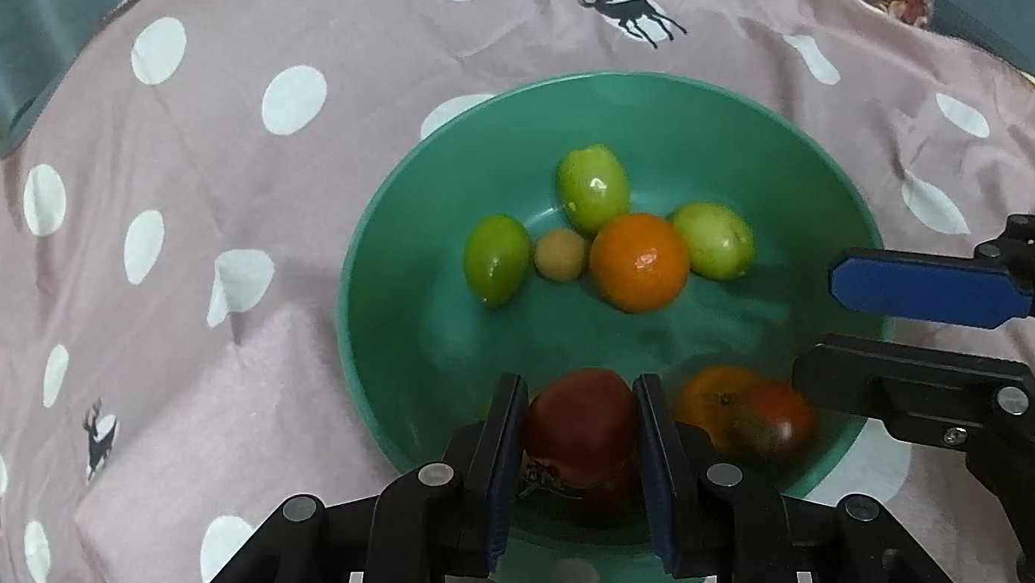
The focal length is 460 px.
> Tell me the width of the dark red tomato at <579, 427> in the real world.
26 mm
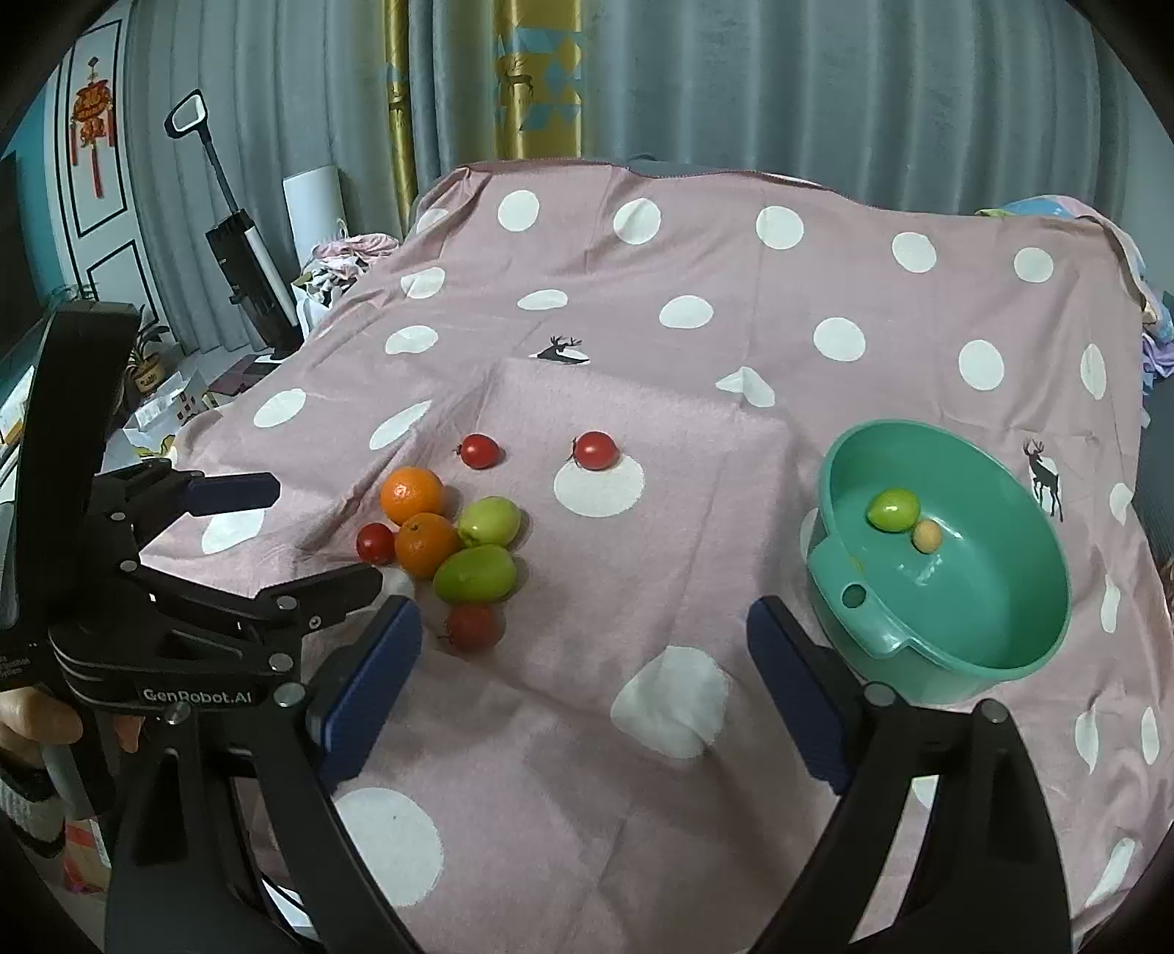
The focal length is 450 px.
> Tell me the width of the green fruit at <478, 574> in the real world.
33 mm
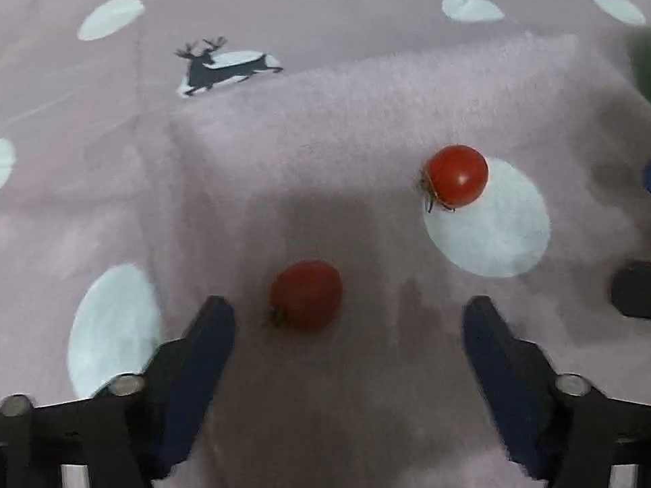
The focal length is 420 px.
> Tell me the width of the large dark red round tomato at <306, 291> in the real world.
29 mm
